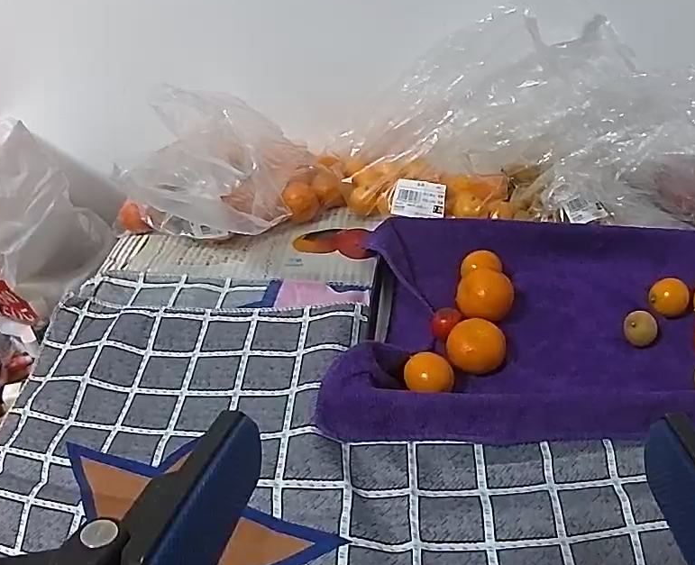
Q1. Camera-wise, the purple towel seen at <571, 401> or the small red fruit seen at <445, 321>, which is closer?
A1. The purple towel

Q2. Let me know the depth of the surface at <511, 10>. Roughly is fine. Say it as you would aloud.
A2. Forty-three centimetres

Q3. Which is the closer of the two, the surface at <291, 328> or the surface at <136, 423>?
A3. The surface at <136, 423>

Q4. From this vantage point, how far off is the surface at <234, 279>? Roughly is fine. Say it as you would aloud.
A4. Forty-nine centimetres

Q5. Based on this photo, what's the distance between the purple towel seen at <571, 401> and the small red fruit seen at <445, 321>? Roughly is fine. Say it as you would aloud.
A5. Eleven centimetres

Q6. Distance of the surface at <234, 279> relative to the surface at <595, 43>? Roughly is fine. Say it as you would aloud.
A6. Forty-three centimetres

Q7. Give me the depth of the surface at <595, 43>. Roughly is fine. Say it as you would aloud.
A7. Fifty centimetres

